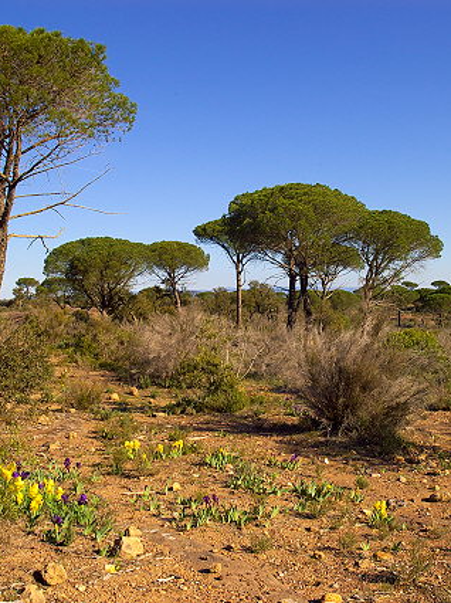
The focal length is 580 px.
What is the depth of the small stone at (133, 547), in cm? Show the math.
Opposite edges: (118, 547), (144, 547)
Physical size ≈ 18.2 cm
Apparent size = 144 − 118 = 26 px
Depth = focal length × physical size ÷ apparent size = 580 × 18.2 ÷ 26 = 406.0 cm
